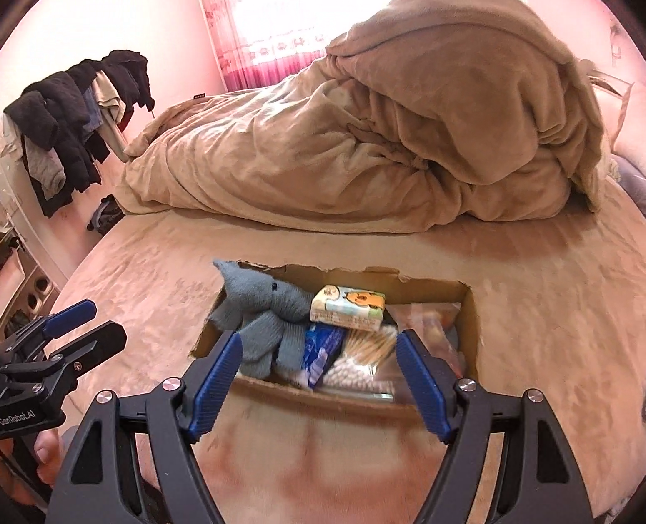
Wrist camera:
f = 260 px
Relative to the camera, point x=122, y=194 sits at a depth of 63.8 centimetres.
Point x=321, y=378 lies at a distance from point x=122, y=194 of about 85.1 centimetres.
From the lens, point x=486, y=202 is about 35.3 centimetres away.
